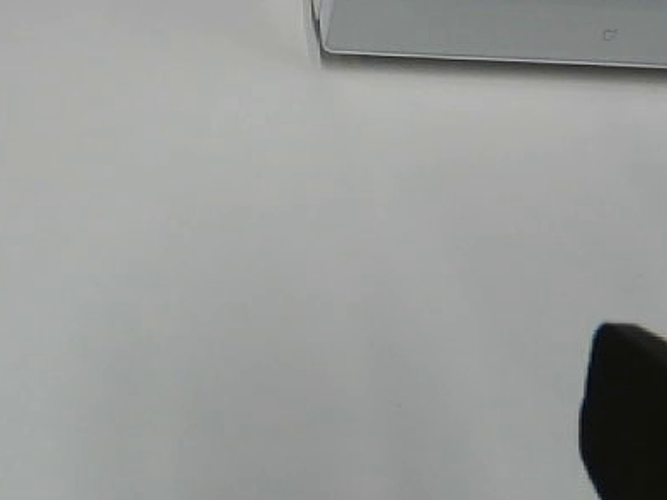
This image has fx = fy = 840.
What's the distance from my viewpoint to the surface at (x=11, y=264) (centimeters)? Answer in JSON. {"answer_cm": 39.4}
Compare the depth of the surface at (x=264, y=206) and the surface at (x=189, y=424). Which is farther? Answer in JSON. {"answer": "surface at (x=264, y=206)"}
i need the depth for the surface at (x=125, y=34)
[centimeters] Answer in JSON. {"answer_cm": 50.3}
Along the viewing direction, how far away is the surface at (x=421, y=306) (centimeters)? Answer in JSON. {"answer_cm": 41.6}
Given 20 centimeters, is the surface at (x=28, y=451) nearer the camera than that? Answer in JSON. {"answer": false}
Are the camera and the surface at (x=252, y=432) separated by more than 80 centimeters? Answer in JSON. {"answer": false}
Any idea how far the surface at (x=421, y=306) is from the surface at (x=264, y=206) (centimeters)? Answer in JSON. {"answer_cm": 9.5}
